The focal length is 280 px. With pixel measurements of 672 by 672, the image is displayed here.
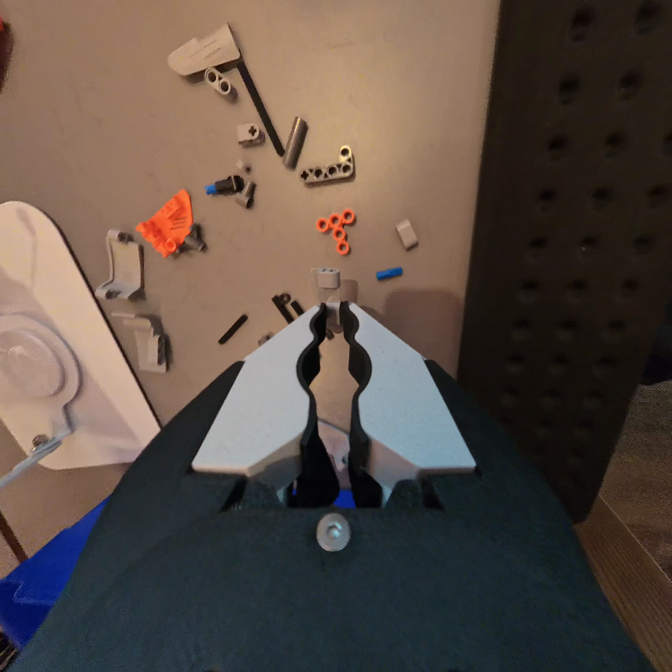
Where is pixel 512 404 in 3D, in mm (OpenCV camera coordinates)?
(109, 42, 174)

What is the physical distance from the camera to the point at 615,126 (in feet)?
0.41

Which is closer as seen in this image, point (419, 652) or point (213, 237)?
point (419, 652)

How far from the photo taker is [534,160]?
133 mm

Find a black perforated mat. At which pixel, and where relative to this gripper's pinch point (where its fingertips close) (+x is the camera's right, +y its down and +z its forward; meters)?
(567,218), offset (0.113, -0.042, -0.014)

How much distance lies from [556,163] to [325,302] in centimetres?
12.6

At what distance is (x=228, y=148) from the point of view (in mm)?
169

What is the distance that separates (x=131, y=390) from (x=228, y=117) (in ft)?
0.72

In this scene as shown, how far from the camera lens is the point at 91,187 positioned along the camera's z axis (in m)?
0.19

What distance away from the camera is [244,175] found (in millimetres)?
172

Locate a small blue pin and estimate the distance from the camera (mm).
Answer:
[389,272], 174 mm

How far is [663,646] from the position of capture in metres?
0.34

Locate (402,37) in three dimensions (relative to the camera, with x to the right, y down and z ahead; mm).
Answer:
(33, -148, 140)

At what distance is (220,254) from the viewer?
0.19 m

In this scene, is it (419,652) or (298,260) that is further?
(298,260)

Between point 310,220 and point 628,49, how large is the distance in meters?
0.15

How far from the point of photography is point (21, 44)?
0.17 m

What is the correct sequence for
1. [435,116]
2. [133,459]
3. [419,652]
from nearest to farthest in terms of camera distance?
[419,652], [435,116], [133,459]
